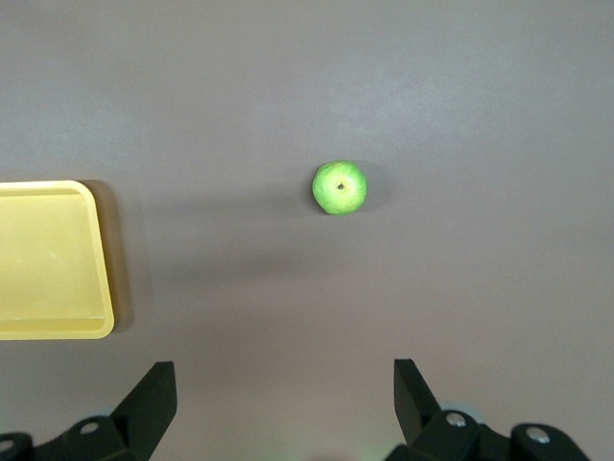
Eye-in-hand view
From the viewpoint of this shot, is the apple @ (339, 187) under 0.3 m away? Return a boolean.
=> False
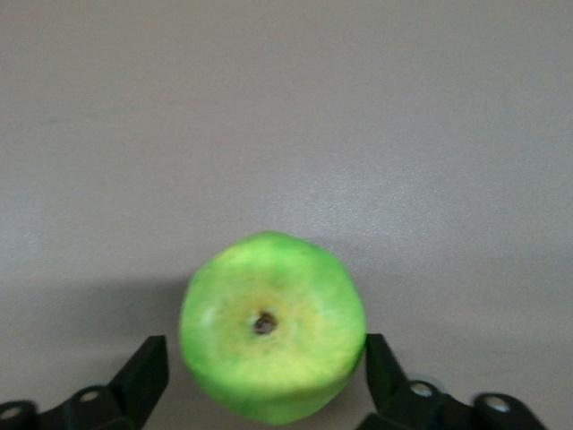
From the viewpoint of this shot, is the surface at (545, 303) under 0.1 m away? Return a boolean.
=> False
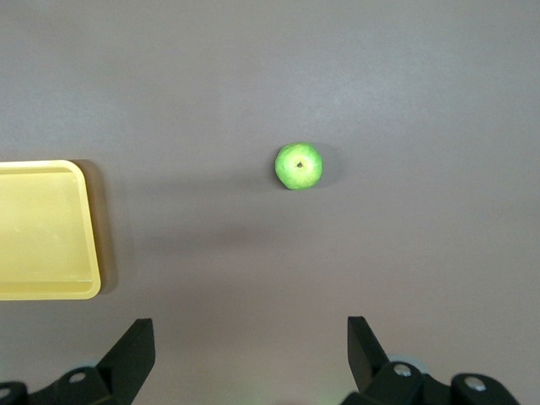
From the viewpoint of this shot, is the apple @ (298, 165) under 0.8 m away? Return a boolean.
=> True
